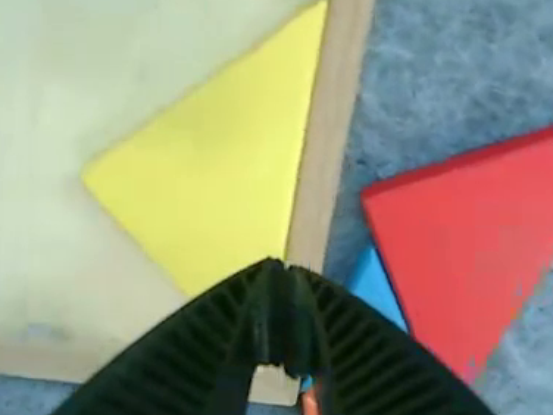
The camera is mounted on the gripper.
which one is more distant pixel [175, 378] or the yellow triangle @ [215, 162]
The yellow triangle @ [215, 162].

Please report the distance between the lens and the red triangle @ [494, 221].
154 millimetres.

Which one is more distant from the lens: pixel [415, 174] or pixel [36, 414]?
Pixel [36, 414].

